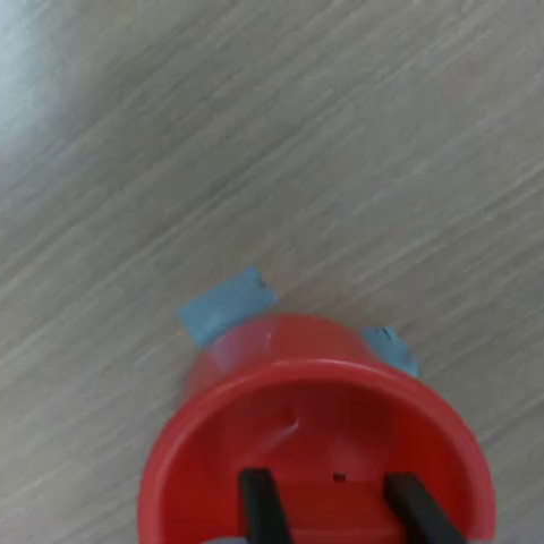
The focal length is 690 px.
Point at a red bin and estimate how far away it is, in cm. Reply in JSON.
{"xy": [288, 396], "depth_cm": 25.0}
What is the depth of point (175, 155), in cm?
24.0
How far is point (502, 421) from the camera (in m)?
0.257
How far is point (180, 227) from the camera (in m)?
0.245
